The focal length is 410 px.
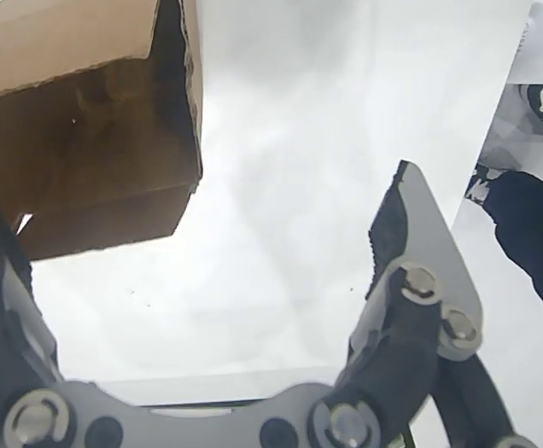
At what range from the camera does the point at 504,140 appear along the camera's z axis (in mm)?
1101

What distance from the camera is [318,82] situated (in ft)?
0.762

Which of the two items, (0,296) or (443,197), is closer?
(0,296)

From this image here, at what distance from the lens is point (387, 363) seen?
7.7cm

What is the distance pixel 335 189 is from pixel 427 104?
0.081 meters

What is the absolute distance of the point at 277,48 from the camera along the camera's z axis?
212 millimetres

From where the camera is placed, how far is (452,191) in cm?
31.3

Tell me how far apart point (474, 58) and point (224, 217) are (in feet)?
0.603

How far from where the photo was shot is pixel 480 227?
1376 millimetres

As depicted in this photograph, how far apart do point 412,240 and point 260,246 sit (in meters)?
0.230

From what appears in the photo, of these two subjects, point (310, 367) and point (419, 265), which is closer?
point (419, 265)

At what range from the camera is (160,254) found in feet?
1.050

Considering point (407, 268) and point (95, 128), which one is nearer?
point (407, 268)

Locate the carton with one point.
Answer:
(58, 93)

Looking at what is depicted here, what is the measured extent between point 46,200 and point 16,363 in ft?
0.397

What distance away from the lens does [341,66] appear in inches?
8.92

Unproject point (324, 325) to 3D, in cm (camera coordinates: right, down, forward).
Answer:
(4.9, 9.5, 42.3)

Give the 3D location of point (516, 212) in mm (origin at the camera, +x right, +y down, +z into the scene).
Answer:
(556, -30, 1034)
